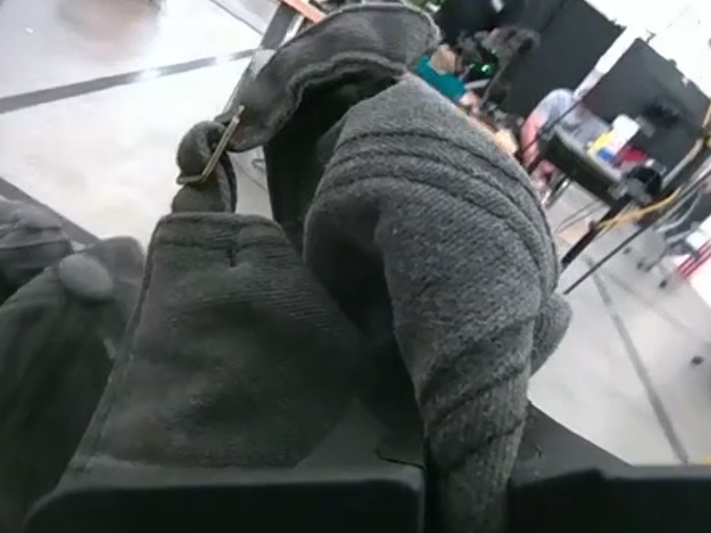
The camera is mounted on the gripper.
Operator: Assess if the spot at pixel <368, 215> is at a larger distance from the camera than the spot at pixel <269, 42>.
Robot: no
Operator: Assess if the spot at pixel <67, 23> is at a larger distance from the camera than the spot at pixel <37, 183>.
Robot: yes
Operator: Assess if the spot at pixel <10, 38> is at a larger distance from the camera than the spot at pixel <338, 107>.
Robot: yes
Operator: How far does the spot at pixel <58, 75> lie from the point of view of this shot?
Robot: 2.45 m
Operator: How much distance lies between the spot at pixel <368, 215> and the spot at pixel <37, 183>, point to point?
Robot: 2.06 m
